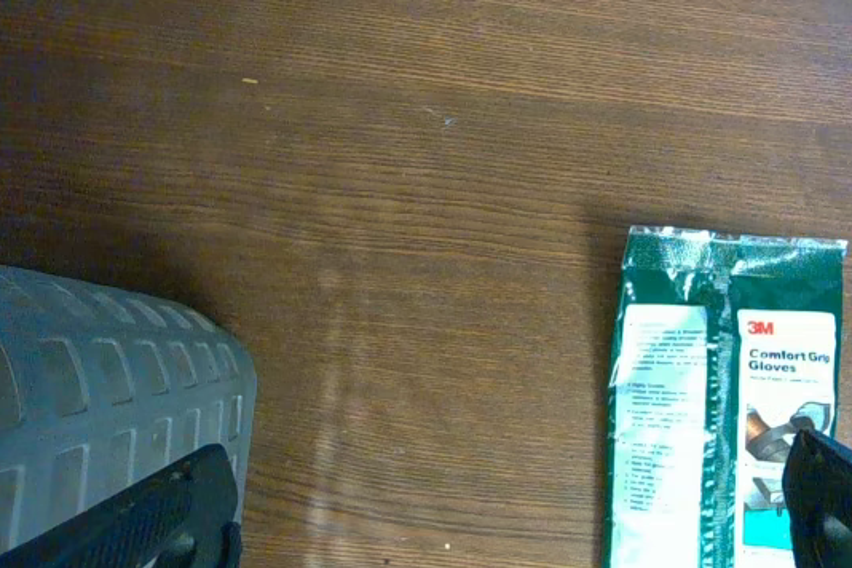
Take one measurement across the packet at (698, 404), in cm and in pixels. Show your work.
True size: about 13.0 cm
Endpoints: (610, 399), (835, 413)
Apparent size = sqrt((835 - 610)^2 + (413 - 399)^2) = 225 px
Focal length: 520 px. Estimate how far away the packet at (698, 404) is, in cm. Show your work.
Depth = focal length * true size / apparent size = 520 * 13.0 / 225 = 30.0 cm
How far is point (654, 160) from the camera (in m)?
0.319
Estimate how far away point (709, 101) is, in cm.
32.1
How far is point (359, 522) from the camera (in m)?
0.308
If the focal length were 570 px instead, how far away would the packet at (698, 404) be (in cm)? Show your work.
Depth = focal length * true size / apparent size = 570 * 13.0 / 225 = 32.9 cm
